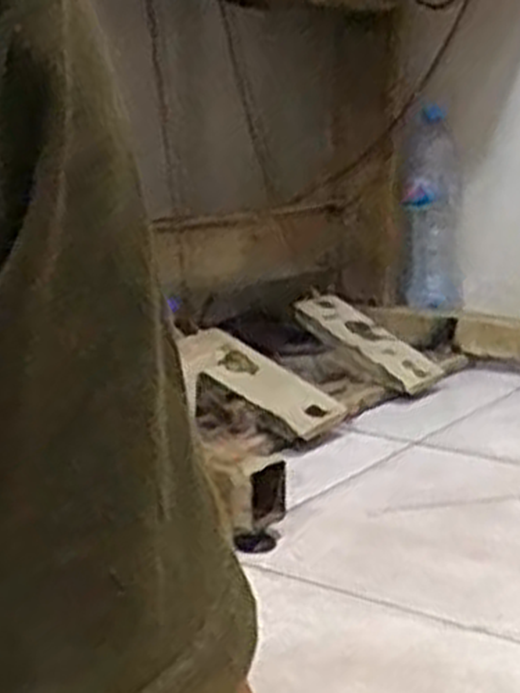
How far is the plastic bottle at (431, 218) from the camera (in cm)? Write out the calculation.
Endpoints: (429, 103), (432, 308)
Real size: about 34.5 cm
Size in pixels = sqrt((432 - 429)^2 + (308 - 103)^2) = 205 px
Focal length: about 1070 px
Depth = focal length * real size / size in pixels = 1070 * 34.5 / 205 = 180.1 cm
